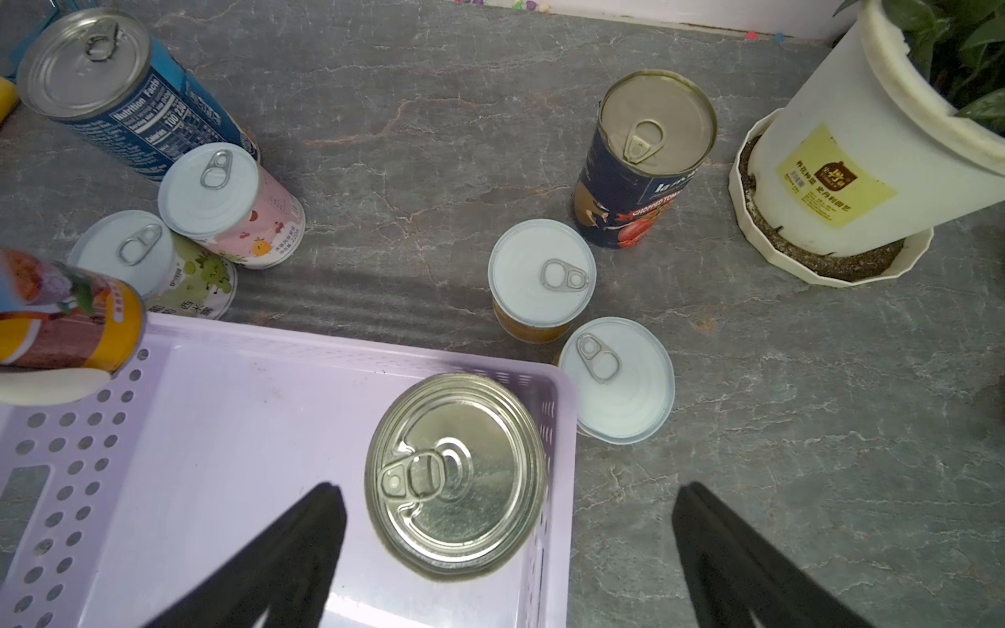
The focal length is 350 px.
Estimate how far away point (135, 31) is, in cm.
23.4
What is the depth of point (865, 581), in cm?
25.0
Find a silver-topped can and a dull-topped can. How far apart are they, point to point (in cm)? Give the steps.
Silver-topped can: at (455, 474), depth ≈ 16.6 cm
Dull-topped can: at (225, 203), depth ≈ 25.9 cm
Gap in the image plane ≈ 23.2 cm
Depth gap = 25.9 - 16.6 = 9.3 cm
Straight-line distance = √(gap in the image plane² + depth gap²) = √(23.2² + 9.3²) = 25.0 cm
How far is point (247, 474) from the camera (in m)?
0.27
